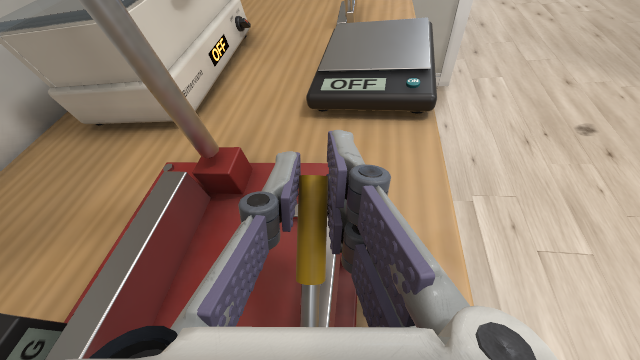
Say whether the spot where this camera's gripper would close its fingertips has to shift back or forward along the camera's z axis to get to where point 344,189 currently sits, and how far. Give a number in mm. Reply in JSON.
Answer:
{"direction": "back", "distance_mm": 33}

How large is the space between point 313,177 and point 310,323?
0.07 meters

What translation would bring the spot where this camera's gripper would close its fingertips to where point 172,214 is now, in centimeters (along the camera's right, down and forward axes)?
(-12.1, 2.9, 8.0)

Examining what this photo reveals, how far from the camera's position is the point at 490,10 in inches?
89.64

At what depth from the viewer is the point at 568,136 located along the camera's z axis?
1332 millimetres

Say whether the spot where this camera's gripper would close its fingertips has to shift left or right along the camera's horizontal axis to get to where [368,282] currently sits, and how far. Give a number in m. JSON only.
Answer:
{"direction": "right", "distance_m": 0.020}

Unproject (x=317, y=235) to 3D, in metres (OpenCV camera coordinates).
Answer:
(-0.001, 0.028, 0.126)

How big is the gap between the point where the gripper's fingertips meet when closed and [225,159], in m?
0.14

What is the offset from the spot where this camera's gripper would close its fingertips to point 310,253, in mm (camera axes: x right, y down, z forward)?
(-1, 36, -5)

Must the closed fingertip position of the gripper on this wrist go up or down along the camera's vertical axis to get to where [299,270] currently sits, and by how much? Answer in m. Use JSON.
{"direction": "down", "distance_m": 0.046}

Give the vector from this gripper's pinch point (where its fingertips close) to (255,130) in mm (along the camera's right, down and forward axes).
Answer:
(-84, -68, 210)

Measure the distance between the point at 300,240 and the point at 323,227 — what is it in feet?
0.04

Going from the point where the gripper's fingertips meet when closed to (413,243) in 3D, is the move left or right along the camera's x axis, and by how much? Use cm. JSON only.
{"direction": "right", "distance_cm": 2.6}

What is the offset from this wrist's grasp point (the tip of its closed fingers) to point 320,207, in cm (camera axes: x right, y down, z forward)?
(0.4, 1.3, -0.3)

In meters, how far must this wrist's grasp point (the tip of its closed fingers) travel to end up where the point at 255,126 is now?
0.24

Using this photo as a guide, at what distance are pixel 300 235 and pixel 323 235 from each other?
0.01 meters

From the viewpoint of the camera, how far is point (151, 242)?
0.626 feet

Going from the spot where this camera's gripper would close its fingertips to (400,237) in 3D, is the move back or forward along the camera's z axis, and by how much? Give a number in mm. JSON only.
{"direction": "back", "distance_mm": 69}

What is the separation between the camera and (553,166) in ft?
4.07

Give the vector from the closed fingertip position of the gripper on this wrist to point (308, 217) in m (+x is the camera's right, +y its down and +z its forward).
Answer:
(-0.002, 0.018, -0.004)
